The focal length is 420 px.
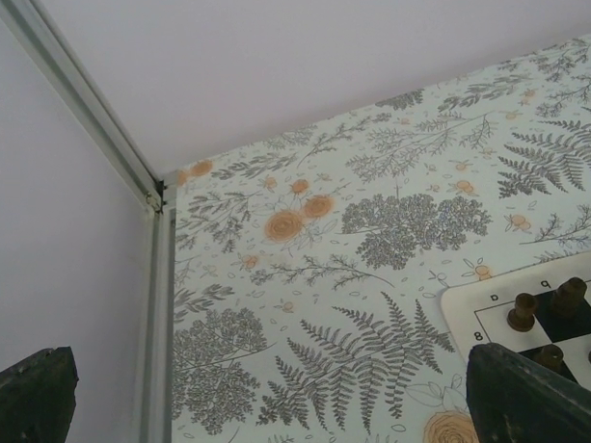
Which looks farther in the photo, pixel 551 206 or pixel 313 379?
pixel 551 206

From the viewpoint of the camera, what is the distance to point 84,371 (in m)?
0.322

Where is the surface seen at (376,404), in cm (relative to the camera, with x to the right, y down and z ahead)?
(5.7, 13.1, 30.3)

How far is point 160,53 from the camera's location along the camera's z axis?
444 millimetres

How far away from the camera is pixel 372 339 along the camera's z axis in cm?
33.4

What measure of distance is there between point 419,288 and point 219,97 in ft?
1.033

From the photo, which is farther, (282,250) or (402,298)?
(282,250)

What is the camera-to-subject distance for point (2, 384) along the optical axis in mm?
69

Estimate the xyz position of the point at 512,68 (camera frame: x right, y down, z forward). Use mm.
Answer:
(250, -177, 502)

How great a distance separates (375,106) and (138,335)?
0.379m

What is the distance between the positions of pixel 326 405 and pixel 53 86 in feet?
1.309

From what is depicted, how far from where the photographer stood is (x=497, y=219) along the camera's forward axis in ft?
1.240

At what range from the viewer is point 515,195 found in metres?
0.389

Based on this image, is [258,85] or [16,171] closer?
[16,171]

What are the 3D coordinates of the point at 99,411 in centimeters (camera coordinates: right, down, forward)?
(-15.8, 15.4, 32.4)

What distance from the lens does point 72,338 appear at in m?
0.319

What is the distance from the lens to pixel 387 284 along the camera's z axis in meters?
0.361

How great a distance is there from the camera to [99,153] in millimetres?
460

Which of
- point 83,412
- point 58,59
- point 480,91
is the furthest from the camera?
point 480,91

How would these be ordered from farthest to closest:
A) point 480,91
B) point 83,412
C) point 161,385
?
point 480,91, point 161,385, point 83,412

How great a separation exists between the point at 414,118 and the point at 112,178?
1.172 feet

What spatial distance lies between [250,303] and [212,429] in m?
0.108

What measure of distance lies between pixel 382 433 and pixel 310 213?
0.706ft
